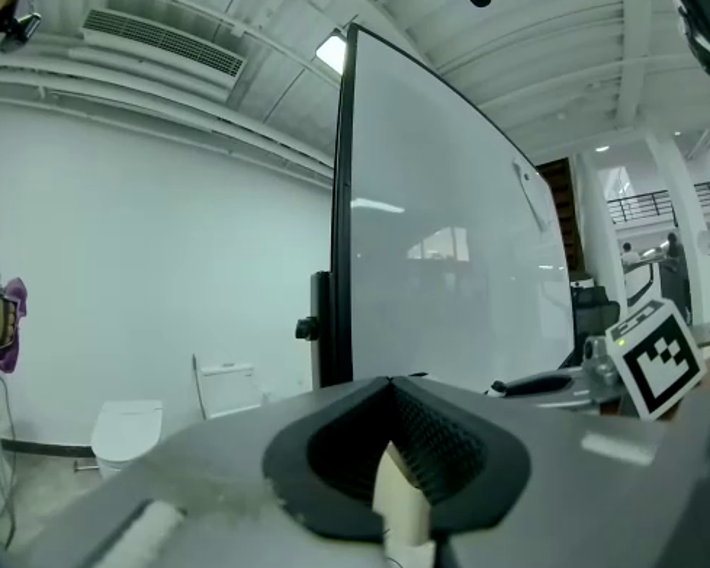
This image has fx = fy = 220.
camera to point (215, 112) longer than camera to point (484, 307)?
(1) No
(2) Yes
2
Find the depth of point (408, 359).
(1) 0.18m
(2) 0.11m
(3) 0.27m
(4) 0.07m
3
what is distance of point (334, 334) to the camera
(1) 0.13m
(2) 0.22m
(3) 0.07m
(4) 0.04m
2
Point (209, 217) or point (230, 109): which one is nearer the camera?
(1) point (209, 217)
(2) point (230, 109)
2
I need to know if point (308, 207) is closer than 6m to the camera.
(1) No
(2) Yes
2
